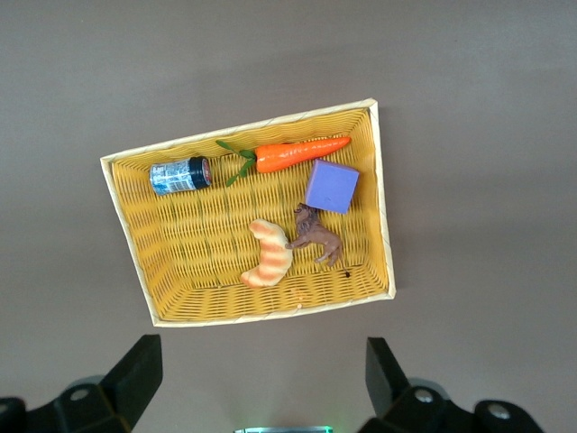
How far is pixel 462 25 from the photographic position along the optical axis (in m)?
0.485

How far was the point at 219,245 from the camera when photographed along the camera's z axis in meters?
0.580

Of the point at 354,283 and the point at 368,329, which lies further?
the point at 368,329

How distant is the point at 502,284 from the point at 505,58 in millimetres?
353

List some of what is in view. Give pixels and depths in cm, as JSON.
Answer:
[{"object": "striped croissant toy", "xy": [267, 253], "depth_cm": 54.7}, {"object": "small dark jar", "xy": [178, 174], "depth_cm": 50.2}, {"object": "toy carrot", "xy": [297, 153], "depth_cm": 50.6}, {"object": "purple block", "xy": [330, 186], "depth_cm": 48.7}, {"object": "yellow basket", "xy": [136, 235], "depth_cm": 53.5}]

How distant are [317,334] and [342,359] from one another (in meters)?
0.068

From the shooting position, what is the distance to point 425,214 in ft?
1.819

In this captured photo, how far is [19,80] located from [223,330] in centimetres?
51.5

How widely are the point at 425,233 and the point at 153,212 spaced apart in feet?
1.448

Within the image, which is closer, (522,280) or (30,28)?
(30,28)

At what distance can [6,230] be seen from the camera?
59.2 centimetres

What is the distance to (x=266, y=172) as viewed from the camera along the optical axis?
1.697 feet

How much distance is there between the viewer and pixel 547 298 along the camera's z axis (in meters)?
0.581

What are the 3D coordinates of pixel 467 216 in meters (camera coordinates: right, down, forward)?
(0.281, -0.002, 0.553)

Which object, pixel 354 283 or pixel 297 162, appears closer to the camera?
pixel 297 162

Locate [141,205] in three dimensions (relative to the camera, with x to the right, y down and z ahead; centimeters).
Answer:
(-23.3, -2.0, 54.2)

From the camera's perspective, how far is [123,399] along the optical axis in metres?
0.115

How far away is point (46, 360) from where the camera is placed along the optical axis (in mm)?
656
